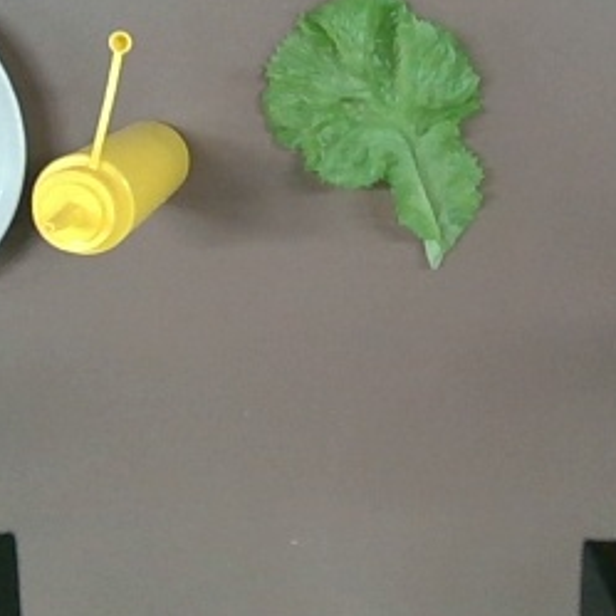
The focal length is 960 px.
- depth from camera for the yellow plastic squeeze bottle
I need it in inches.
- 16.9 inches.
- width of the lettuce leaf? I need it in inches.
- 5.6 inches.
